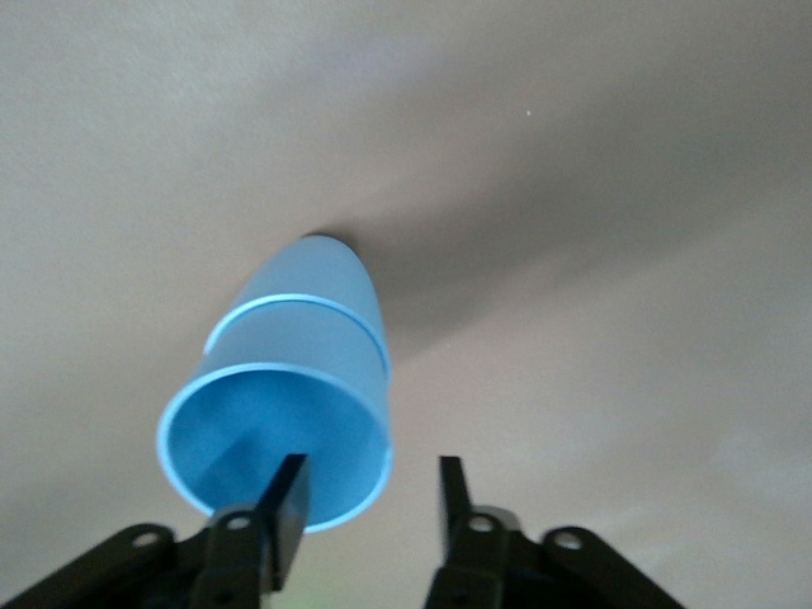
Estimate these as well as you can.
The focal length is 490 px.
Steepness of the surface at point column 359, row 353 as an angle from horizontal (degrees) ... 84
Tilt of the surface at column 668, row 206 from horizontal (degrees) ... 0
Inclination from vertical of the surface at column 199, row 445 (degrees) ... 3
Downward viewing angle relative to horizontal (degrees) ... 62
